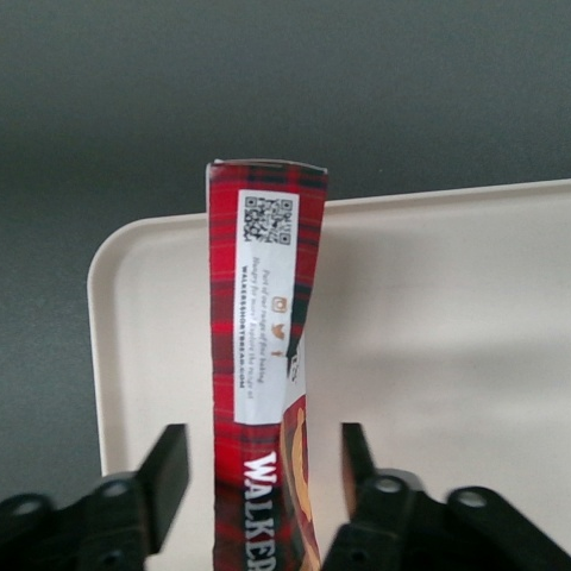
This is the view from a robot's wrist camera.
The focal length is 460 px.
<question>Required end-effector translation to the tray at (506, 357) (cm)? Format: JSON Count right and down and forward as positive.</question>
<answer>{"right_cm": 13.0, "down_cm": -0.1, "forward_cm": 9.0}</answer>
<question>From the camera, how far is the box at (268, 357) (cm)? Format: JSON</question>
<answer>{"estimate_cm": 14.6}</answer>
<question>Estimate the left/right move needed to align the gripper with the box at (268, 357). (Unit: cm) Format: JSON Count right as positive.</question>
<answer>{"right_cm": 0.4}</answer>
